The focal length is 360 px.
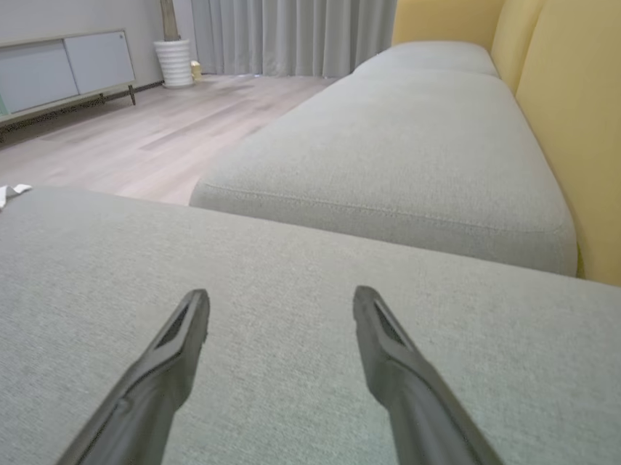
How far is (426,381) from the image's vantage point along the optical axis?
0.073 m

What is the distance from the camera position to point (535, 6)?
127.2 cm

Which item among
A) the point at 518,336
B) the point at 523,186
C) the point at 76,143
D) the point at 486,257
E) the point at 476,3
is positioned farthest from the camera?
the point at 476,3

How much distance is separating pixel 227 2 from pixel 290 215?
152.25 inches

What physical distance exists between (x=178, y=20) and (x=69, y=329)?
400.6cm

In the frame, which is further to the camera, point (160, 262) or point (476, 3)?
point (476, 3)

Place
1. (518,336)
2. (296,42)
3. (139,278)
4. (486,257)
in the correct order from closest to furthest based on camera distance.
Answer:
(518,336) → (139,278) → (486,257) → (296,42)

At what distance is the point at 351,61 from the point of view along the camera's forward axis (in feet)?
11.545

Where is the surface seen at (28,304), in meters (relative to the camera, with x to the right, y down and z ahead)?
(-0.209, 0.052, 0.240)

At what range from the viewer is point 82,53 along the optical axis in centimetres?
220.1

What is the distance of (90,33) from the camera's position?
7.321ft

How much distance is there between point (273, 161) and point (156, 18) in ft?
11.177

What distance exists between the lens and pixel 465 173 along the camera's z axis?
52.2cm

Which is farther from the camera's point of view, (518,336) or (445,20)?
(445,20)

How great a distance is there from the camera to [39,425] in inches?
6.31

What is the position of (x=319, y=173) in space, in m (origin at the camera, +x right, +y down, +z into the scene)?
(0.011, -0.086, 0.539)

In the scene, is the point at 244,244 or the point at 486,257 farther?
the point at 486,257

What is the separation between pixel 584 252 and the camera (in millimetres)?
491

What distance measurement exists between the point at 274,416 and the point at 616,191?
50.1 cm

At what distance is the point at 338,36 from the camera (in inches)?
135.62

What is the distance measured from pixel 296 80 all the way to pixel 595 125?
3.194 meters

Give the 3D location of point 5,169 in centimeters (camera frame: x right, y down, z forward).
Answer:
(-144.8, -30.9, 158.0)

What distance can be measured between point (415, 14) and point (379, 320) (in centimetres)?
278.8
